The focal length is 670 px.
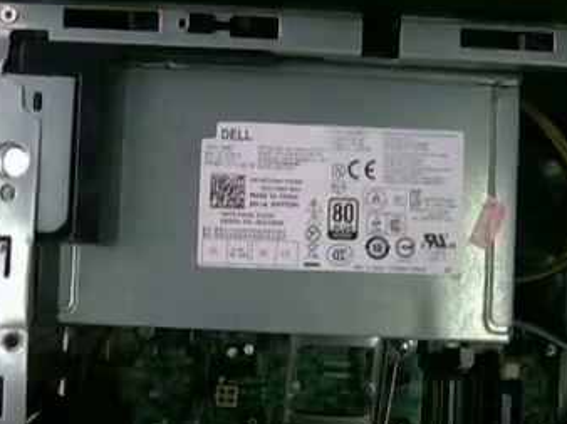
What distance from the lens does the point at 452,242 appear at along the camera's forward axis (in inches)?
7.97

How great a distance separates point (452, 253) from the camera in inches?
7.96

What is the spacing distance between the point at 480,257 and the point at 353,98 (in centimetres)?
6.0

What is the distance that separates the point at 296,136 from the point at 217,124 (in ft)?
0.077

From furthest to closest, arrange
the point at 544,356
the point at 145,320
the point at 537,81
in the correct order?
the point at 544,356 → the point at 537,81 → the point at 145,320

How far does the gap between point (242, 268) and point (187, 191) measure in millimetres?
28

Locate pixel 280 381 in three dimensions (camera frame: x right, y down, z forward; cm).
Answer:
(-0.2, 8.6, 33.3)

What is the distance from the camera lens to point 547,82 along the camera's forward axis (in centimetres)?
21.7

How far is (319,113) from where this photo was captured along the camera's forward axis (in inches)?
7.89

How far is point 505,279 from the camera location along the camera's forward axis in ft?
0.669

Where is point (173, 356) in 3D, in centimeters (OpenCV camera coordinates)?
(-5.5, 7.3, 32.7)

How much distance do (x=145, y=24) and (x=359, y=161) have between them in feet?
0.241

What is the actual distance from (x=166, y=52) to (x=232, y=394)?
0.187 m

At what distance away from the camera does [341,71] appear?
0.202 metres

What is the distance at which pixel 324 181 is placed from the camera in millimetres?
199

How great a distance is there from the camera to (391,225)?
0.201 m

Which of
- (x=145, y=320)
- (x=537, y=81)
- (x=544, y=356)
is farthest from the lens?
(x=544, y=356)

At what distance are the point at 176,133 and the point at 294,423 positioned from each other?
0.186m

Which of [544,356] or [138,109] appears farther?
[544,356]

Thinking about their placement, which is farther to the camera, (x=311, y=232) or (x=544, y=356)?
(x=544, y=356)

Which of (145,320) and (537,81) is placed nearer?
(145,320)

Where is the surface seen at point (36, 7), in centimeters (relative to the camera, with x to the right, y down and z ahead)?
(-7.0, -5.8, 18.3)

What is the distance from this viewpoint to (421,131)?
204 millimetres
